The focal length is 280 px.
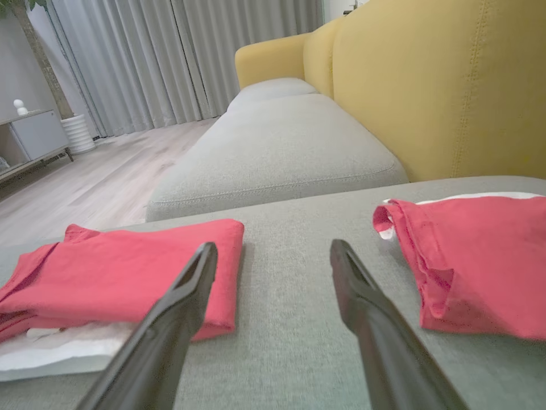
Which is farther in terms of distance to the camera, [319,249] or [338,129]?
[338,129]

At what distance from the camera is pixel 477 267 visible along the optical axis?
0.561ft

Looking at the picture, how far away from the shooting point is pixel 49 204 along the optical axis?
1707 millimetres

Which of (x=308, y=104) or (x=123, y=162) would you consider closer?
(x=308, y=104)

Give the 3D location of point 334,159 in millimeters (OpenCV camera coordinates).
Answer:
(122, -91, 569)

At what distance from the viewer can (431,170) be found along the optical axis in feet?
1.82

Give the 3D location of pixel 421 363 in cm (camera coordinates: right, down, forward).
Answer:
(3.3, 3.5, 5.9)

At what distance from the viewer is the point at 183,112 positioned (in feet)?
11.52

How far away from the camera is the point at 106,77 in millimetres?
3333

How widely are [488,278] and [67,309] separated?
0.911 ft

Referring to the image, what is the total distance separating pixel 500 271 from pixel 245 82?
2.79 m

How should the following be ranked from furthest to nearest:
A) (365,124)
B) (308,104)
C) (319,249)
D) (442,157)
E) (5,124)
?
(5,124) > (308,104) > (365,124) > (442,157) > (319,249)

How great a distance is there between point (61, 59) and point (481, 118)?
164.66 inches

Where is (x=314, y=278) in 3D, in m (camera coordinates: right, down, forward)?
(0.035, 0.062, 0.230)

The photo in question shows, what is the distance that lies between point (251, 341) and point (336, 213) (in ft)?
0.62

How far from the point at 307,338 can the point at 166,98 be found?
377.5cm

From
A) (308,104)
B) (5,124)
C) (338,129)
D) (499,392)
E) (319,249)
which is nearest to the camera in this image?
(499,392)

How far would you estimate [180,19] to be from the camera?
3.12 m

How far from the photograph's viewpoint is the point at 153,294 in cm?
19.5

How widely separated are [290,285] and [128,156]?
2588 mm

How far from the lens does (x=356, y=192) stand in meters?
0.40

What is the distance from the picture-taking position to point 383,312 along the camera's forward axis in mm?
71
